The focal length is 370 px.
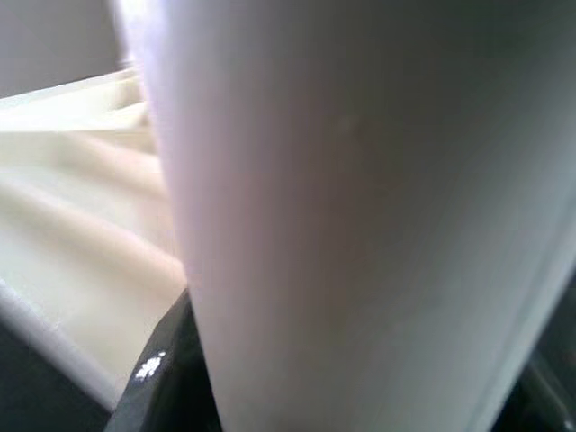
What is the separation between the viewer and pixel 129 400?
5.7 centimetres

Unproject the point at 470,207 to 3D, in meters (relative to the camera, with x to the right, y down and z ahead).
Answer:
(0.027, -0.001, 0.053)

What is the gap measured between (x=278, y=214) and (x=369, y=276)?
1.7 cm

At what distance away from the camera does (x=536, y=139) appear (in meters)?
0.053

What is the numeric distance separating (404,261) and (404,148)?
0.058ft

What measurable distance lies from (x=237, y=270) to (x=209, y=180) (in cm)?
1.5

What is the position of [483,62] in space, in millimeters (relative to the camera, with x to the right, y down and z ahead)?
(25, -19, 45)

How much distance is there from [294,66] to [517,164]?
0.117 ft

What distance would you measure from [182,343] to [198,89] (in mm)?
42

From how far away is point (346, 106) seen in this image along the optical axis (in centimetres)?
4.7

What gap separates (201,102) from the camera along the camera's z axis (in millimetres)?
53

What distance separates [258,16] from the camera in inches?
1.77

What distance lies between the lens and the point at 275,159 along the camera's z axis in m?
0.052

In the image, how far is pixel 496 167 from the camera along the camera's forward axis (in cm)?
5.2

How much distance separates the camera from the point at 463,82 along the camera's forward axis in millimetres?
46

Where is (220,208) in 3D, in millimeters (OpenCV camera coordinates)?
(-11, -1, 58)

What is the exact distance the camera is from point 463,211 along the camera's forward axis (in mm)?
53
